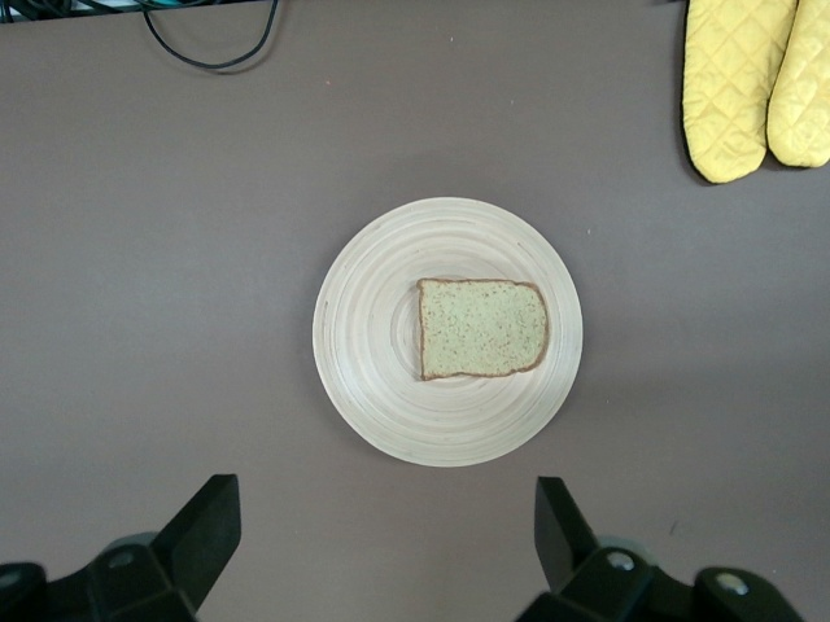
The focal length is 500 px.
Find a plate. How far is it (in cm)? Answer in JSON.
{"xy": [462, 420], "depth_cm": 59.5}
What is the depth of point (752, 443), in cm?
61.7
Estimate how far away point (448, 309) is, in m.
0.58
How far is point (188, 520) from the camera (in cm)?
12.1
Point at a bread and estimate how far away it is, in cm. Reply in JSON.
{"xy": [485, 327], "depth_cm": 57.6}
